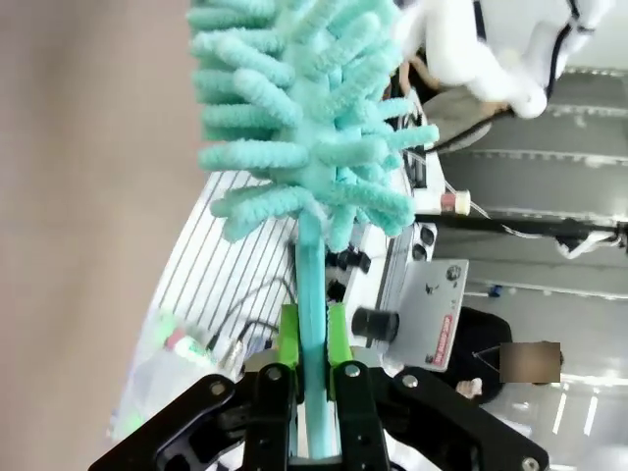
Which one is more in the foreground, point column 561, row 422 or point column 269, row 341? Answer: Point column 269, row 341
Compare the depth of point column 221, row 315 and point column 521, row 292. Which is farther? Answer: Point column 521, row 292
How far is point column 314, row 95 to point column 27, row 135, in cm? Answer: Approximately 29.6 cm
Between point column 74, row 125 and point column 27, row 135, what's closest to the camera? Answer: Point column 27, row 135
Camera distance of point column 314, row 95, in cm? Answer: Approximately 10.9 cm
